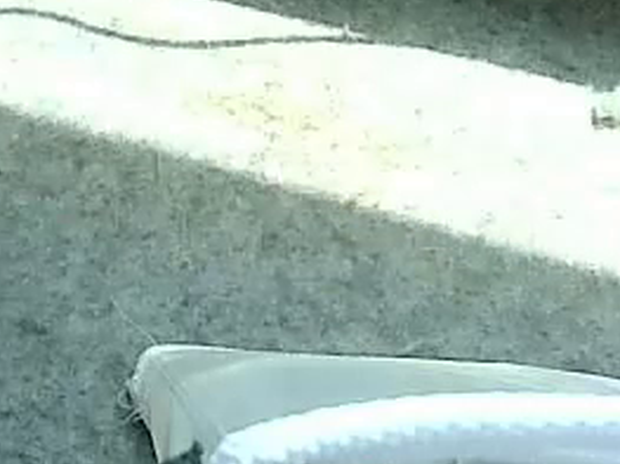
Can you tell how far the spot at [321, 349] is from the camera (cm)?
32.4 centimeters
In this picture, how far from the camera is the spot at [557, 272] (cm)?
35.0 centimeters
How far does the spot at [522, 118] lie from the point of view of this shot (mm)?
376 millimeters
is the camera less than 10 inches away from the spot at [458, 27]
no
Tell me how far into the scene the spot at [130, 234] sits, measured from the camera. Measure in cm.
33.1 centimeters
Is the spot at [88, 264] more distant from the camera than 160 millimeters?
yes
